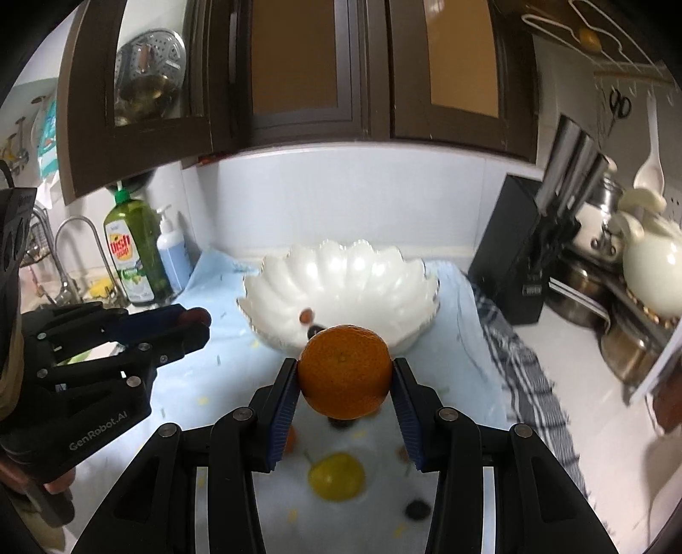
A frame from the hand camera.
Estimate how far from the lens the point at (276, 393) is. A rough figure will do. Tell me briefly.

Depth: 3 inches.

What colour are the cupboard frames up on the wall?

Dark brown

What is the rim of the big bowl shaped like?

Scalloped, like flower petals

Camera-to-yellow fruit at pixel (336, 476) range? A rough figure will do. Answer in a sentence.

The yellow fruit at pixel (336, 476) sits about 7 inches away.

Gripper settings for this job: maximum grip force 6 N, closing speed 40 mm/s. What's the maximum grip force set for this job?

The maximum grip force is set to 6 N.

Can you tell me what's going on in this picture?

A black gripper holds up a round fruit over a cloth-covered kitchen counter, with a bowl, a knife block, bottles and cupboards around it and a second gripper at the left.

